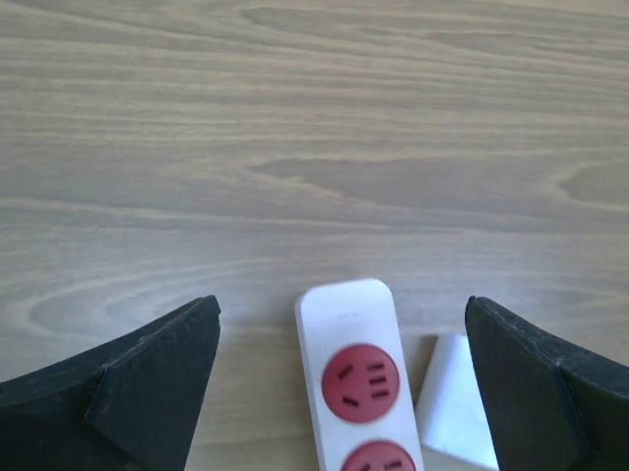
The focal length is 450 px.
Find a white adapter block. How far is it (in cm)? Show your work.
Location: (340, 314)
Edge pixels: (312, 417), (410, 401)
Apparent size = sqrt((410 - 312)^2 + (417 - 401)^2) = 99 px
Actual size: about 4.6 cm
Distance = focal length * actual size / apparent size = 450 * 4.6 / 99 = 20.9 cm
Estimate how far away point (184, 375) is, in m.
0.122
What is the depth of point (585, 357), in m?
0.092
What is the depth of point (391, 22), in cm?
27.8
